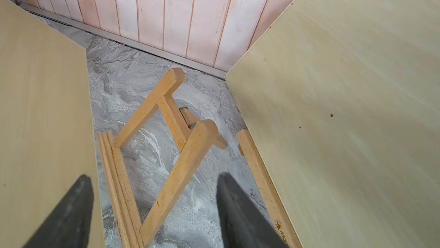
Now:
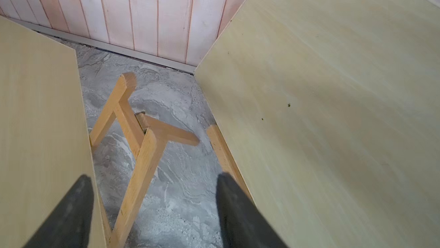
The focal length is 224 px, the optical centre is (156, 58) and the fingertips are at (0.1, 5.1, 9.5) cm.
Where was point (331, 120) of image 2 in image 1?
[380, 134]
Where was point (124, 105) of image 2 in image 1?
[169, 99]
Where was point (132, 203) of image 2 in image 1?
[171, 195]
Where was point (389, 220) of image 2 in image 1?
out of view
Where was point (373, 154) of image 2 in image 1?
[428, 172]
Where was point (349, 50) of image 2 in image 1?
[405, 64]
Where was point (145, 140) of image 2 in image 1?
[194, 132]
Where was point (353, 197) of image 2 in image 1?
[402, 214]
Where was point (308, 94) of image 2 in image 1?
[354, 105]
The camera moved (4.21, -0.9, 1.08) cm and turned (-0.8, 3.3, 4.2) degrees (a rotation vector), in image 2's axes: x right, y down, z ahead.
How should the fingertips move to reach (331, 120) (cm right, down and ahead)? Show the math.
In image 1: (380, 134)
Lens distortion: small
Without the rotation = (380, 134) rotated by (0.8, -3.3, -4.2) degrees = (359, 111)
Shift in x = 359 − 331 = 28 px
Pixels from centre = 359 − 156 = 203 px
Depth = (focal length × move right − pixels from centre × move ahead) ÷ shift = (224 × 4.21 − 203 × 1.08) ÷ 28 = (943.04 − 219.24) ÷ 28 = 723.8 ÷ 28 = 25.8 cm
Right of the camera ≈ 20.2 cm
Down from the camera ≈ 6.7 cm
From the fingertips = (right, down, depth) − fingertips = (20.2, 6.7, 25.8) − (0.1, 5.1, 9.5) = (20.1, 1.6, 16.3) cm
If I closed now, would that point be between the fingertips? no
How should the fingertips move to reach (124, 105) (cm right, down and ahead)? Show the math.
In image 1: (169, 99)
Lens distortion: small
Without the rotation = (169, 99) rotated by (0.8, -3.3, -4.2) degrees = (159, 95)
Shift in x = 159 − 124 = 35 px
Pixels from centre = 159 − 156 = 3 px
Depth = (focal length × move right − pixels from centre × move ahead) ÷ shift = (224 × 4.21 − 3 × 1.08) ÷ 35 = (943.04 − 3.24) ÷ 35 = 939.8 ÷ 35 = 26.9 cm
Right of the camera ≈ -3.8 cm
Down from the camera ≈ 5.2 cm
From the fingertips = (right, down, depth) − fingertips = (-3.8, 5.2, 26.9) − (0.1, 5.1, 9.5) = (-3.9, 0.1, 17.4) cm
If I closed now, would that point be between the fingertips? no
